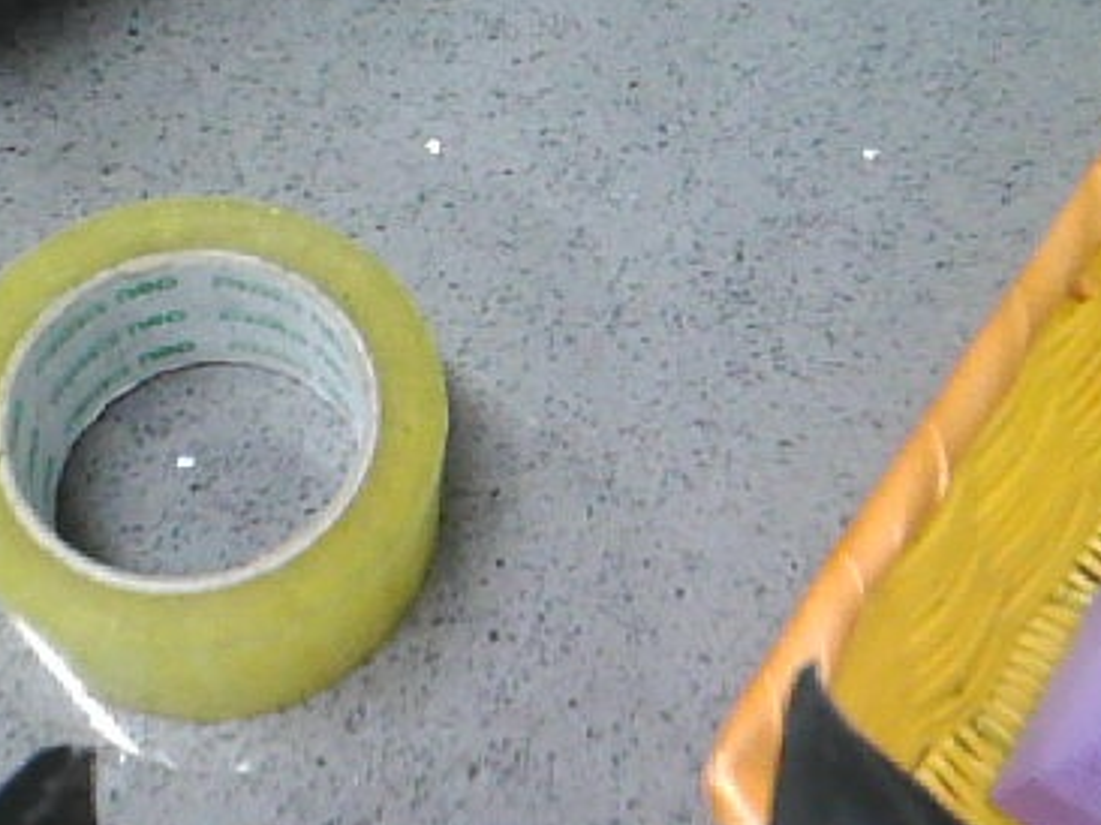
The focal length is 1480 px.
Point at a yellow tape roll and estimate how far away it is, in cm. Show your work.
Position in the image: (154, 290)
Endpoints: (19, 261), (389, 632)
Span in pixels = √((389 - 19)² + (632 - 261)²) = 524 px
Actual span ≈ 11.7 cm
Distance = focal length × actual span / span in pixels = 1480 × 11.7 / 524 = 33.0 cm
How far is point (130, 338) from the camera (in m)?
0.355
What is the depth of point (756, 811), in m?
0.251
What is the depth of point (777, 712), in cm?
26.2
